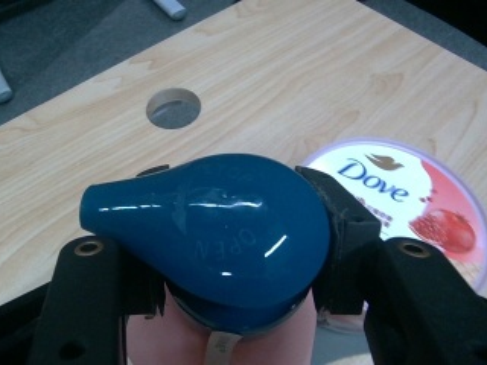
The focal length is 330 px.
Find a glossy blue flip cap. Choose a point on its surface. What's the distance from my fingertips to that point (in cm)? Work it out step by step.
Where the fingertips would meet: at (229, 204), depth ≈ 11.4 cm
Glossy blue flip cap: at (219, 219), depth ≈ 7.4 cm
Forward = object depth − fingertip depth = 7.4 − 11.4 = -4.0 cm
Right of the fingertips ≈ -0.5 cm
Down from the fingertips ≈ 0.1 cm
Total distance = √(forward² + right² + down²) = √((-4.0)² + (-0.5)² + 0.1²) = 4.0 cm
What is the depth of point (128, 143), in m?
0.28
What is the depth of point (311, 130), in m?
0.28
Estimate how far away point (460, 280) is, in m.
0.06
